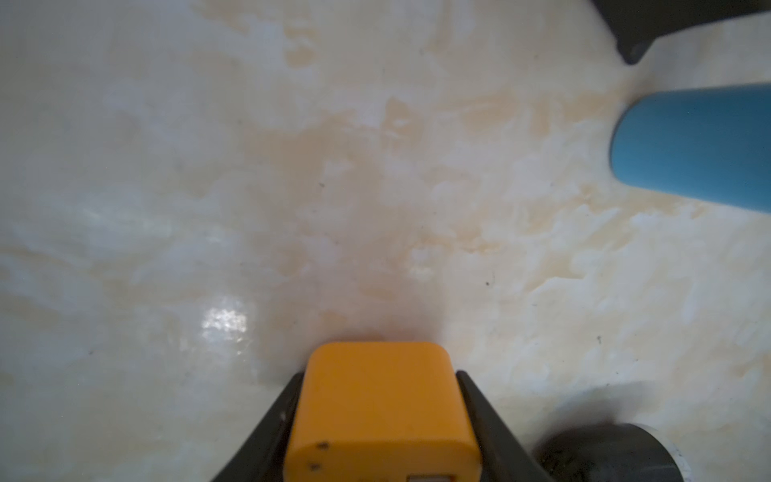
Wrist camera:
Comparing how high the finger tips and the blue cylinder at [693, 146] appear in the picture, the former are lower.
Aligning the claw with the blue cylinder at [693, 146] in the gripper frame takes 8 centimetres to the right and 8 centimetres up.
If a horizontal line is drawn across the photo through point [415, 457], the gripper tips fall above it.
